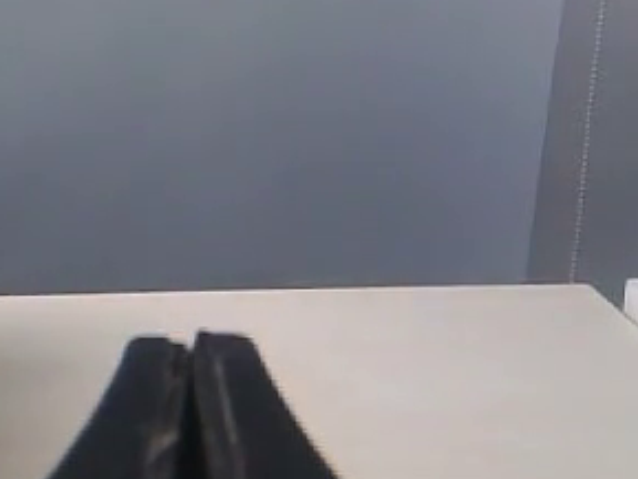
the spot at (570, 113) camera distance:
1088 millimeters
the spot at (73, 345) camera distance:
631 millimeters
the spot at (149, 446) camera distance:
92 millimeters
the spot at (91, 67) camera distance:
943 millimeters
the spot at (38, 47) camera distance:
928 millimeters
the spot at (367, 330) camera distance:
676 millimeters
